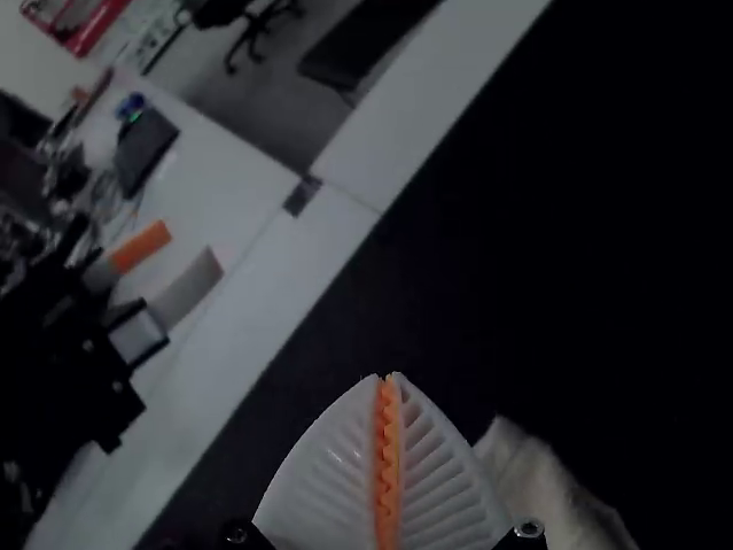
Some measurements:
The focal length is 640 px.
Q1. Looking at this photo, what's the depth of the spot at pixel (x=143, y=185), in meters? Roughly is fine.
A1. It's 1.16 m away.

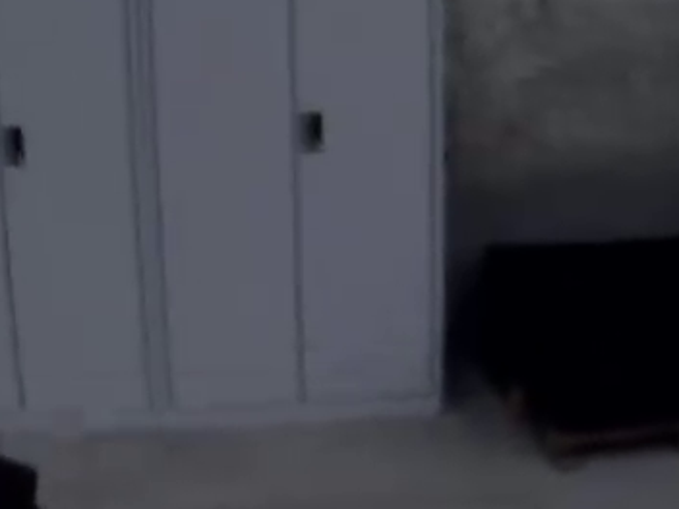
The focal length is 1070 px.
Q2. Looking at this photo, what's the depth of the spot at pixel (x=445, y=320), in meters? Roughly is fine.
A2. It's 4.24 m away.

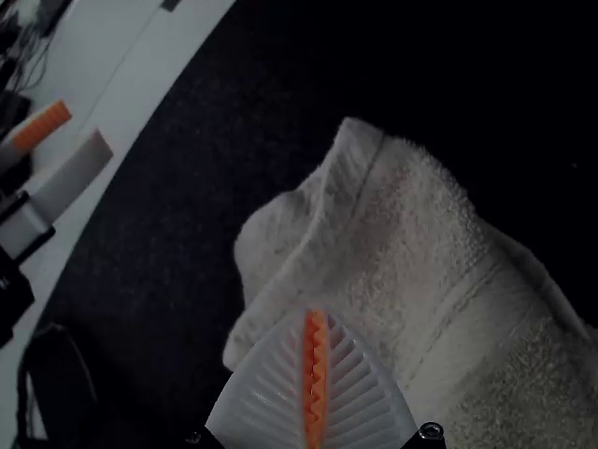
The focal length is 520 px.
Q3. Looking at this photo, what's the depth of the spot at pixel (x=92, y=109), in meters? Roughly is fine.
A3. It's 0.55 m away.

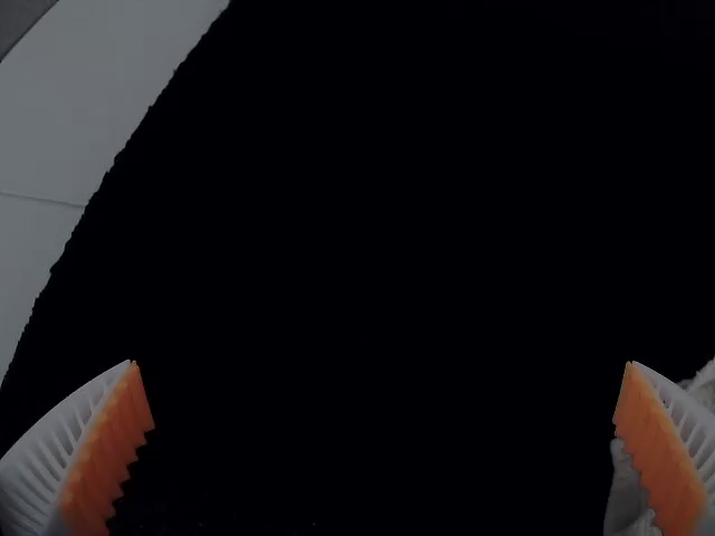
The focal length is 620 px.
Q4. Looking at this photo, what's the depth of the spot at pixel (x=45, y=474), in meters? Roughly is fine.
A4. It's 0.09 m away.

